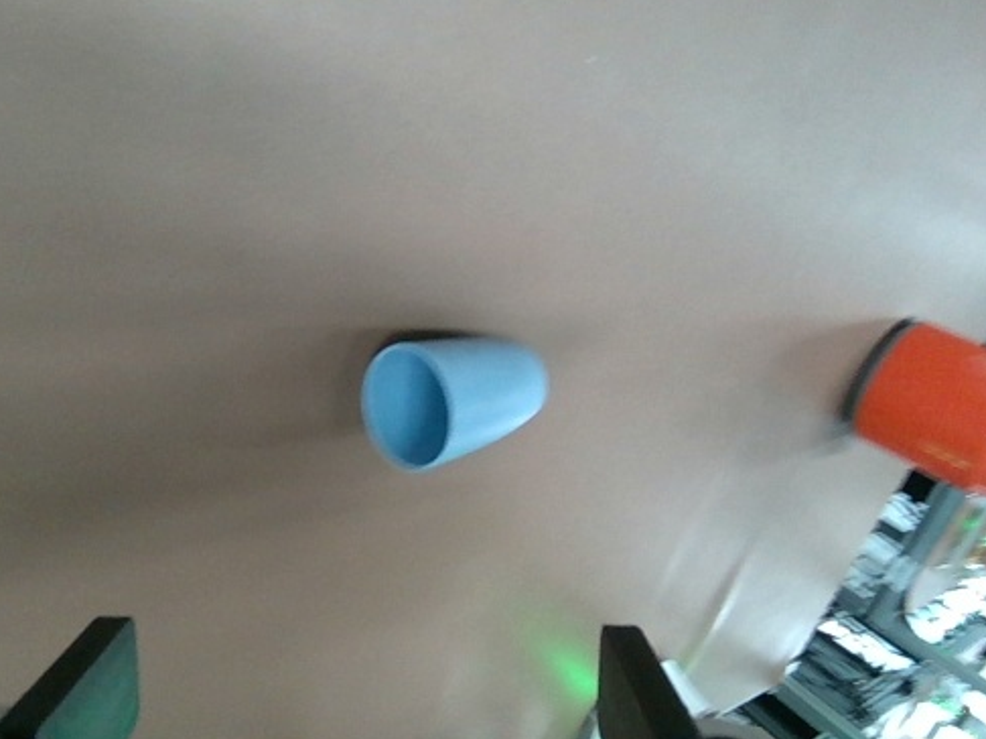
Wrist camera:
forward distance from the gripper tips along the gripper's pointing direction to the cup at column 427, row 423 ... 0.34 meters.
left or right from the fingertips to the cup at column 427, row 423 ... Right.
